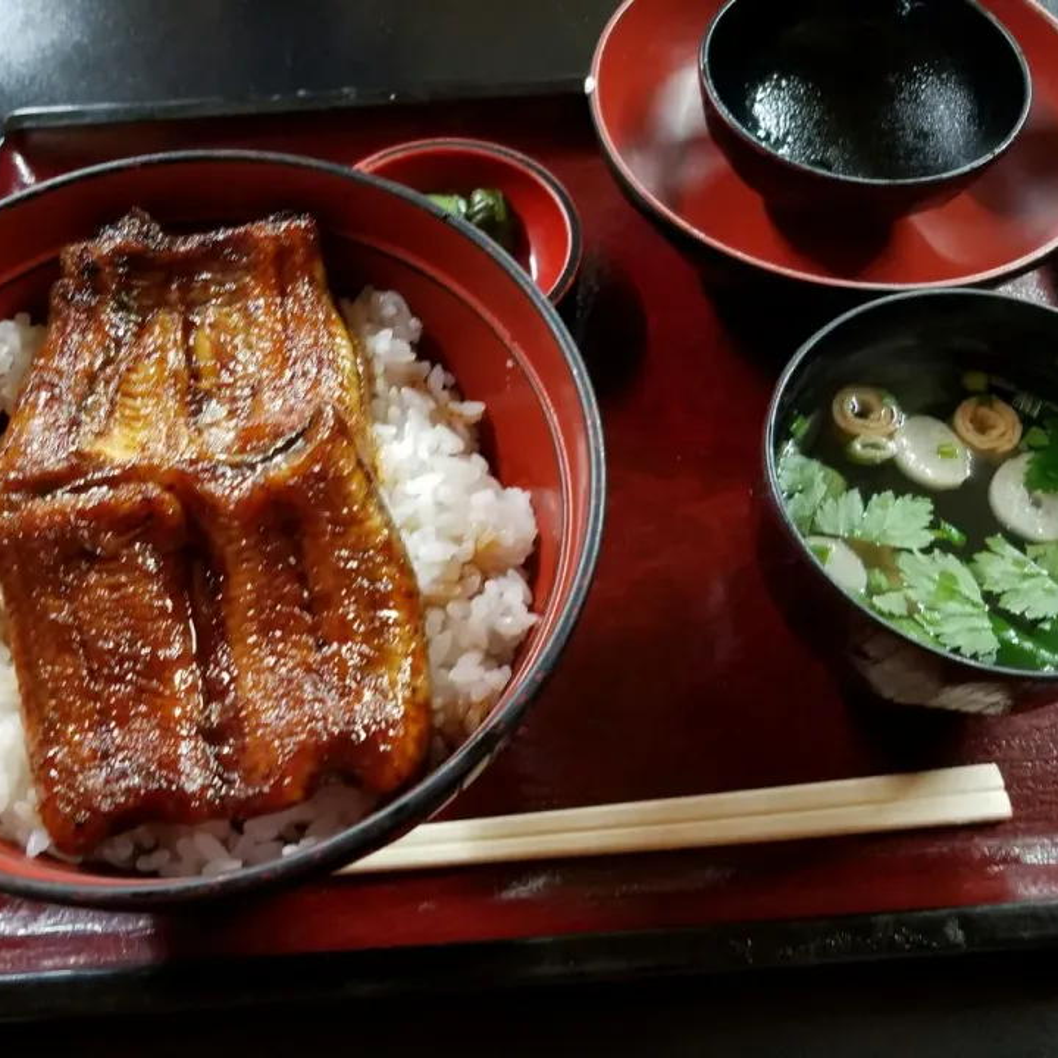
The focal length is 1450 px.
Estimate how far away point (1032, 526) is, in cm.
38.7
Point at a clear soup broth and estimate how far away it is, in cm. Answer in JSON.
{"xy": [974, 512], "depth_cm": 39.1}
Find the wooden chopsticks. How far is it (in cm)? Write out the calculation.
Location: (706, 823)
Edge pixels: (347, 870), (1005, 788)
Size in the image = √((1005 - 347)² + (870 - 788)²) = 663 px
Real size ≈ 16.5 cm
Distance = focal length × real size / size in the image = 1450 × 16.5 / 663 = 36.1 cm
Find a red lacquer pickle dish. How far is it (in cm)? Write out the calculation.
Location: (494, 200)
Edge pixels: (400, 144), (579, 253)
Size in the image = √((579 - 400)² + (253 - 144)²) = 210 px
Real size ≈ 6.6 cm
Distance = focal length × real size / size in the image = 1450 × 6.6 / 210 = 45.6 cm
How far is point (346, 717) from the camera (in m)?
0.328
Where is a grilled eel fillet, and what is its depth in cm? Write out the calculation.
Location: (203, 540)
Edge pixels: (181, 240), (221, 813)
Size in the image = √((221 - 181)² + (813 - 240)²) = 574 px
Real size ≈ 13.6 cm
Distance = focal length × real size / size in the image = 1450 × 13.6 / 574 = 34.4 cm
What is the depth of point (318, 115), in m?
0.488
